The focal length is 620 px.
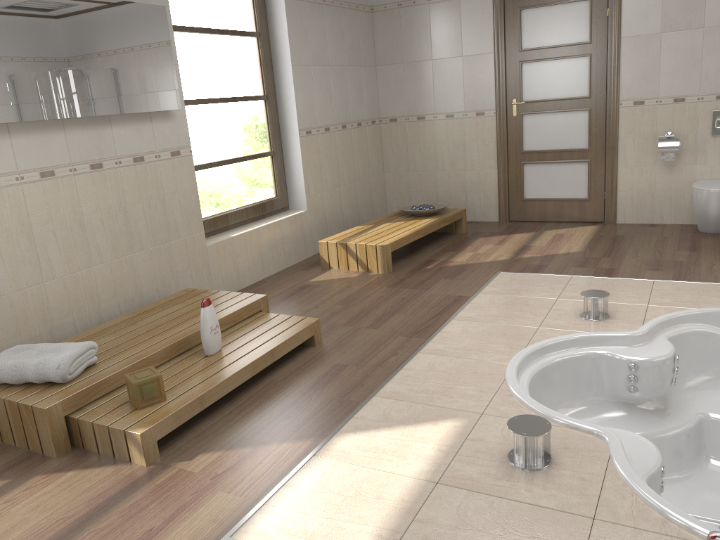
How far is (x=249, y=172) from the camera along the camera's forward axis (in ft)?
16.1

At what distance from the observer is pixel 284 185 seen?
5.26 metres

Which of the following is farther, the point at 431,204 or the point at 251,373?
the point at 431,204

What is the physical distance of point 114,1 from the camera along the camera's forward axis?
3.38 m

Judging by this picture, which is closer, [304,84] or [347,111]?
[304,84]

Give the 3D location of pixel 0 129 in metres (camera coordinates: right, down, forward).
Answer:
(-1.70, -0.67, 2.95)

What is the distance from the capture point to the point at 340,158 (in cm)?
574

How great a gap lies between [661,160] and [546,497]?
13.7ft

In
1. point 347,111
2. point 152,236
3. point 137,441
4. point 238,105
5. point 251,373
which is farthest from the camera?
point 347,111

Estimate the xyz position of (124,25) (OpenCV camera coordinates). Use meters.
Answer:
(-1.30, -1.35, 3.45)

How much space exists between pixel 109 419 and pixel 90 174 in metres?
1.54

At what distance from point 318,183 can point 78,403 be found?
3253mm

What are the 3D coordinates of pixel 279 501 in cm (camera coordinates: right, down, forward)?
(-27, 77, 208)

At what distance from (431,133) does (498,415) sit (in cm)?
416

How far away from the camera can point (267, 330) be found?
3285mm

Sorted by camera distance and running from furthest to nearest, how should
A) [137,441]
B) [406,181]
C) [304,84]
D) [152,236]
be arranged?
[406,181] > [304,84] > [152,236] > [137,441]

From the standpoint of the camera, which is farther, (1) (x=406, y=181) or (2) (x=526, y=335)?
(1) (x=406, y=181)

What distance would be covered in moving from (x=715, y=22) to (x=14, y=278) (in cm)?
519

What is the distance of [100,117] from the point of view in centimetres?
344

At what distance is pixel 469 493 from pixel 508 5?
15.6ft

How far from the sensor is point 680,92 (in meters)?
5.08

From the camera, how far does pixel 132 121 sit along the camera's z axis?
363cm

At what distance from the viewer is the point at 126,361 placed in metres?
2.81
